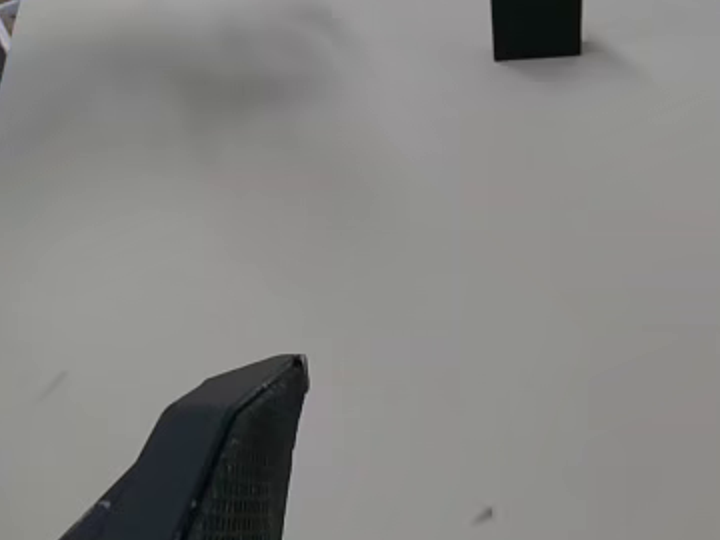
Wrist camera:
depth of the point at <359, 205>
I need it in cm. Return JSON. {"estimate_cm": 32.6}
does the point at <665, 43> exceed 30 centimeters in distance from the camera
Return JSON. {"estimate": true}
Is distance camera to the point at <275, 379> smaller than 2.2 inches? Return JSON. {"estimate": false}
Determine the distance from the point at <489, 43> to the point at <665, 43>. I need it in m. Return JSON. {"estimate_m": 0.087}
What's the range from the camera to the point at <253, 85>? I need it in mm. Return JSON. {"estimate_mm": 409}
